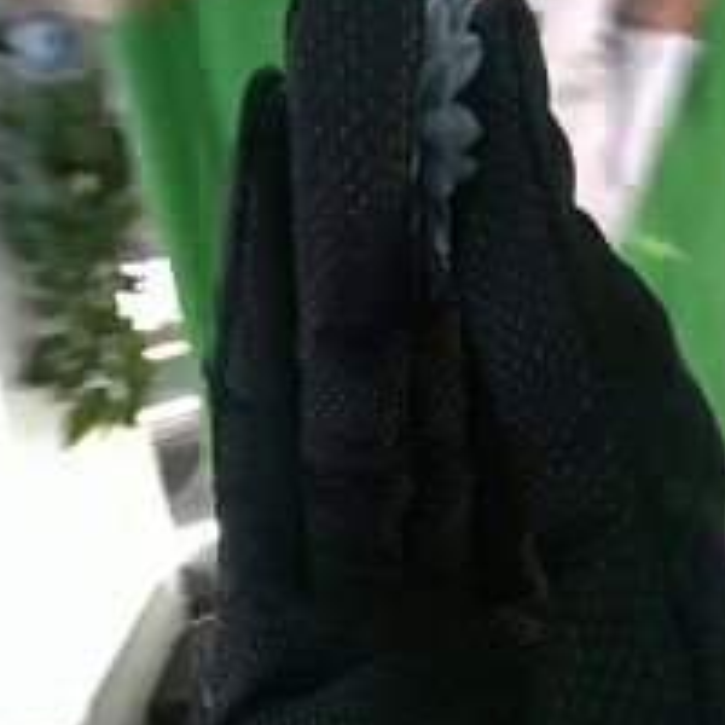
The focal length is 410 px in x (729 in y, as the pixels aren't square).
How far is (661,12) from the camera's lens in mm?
668

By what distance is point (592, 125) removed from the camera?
741 mm

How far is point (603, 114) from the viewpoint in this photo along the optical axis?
733 mm

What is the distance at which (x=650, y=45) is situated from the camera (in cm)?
68.7

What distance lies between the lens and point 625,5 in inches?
26.12

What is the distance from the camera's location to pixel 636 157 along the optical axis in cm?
76.5

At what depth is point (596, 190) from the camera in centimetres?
79.1
